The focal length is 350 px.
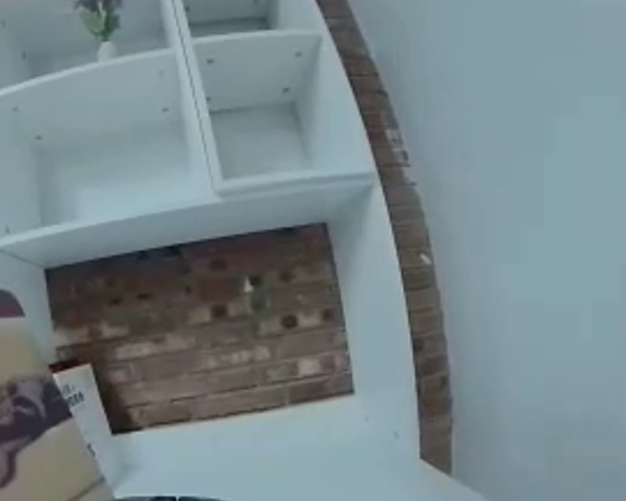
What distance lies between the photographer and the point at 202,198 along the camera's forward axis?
22.82 inches

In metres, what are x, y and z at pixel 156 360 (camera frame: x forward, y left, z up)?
(0.769, 0.373, -0.266)

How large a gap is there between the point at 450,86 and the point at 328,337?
688mm

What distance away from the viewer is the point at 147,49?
830 mm

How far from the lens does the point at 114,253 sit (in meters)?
0.725

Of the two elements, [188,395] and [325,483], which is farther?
[188,395]

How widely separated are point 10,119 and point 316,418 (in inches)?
38.39

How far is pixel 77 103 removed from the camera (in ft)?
2.093

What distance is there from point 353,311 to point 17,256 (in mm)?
736

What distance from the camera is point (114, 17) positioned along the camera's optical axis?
69.0cm

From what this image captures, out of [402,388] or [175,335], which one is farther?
[175,335]

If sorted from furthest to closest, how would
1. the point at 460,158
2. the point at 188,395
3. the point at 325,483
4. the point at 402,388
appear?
1. the point at 460,158
2. the point at 188,395
3. the point at 402,388
4. the point at 325,483

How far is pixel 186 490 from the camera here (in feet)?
1.635

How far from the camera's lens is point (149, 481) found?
527 mm

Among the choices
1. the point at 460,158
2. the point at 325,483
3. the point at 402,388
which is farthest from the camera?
the point at 460,158

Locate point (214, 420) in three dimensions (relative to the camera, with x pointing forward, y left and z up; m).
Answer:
(0.716, 0.206, -0.386)

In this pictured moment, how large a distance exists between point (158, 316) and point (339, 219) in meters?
0.491

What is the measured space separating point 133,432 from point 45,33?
1.053 metres

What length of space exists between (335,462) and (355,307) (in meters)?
0.339

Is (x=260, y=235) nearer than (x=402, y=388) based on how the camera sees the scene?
No

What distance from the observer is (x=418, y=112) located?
1.022 meters

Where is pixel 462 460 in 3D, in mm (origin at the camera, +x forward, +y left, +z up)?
(928, -465, -559)

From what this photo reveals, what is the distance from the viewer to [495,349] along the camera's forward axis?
2.793 feet
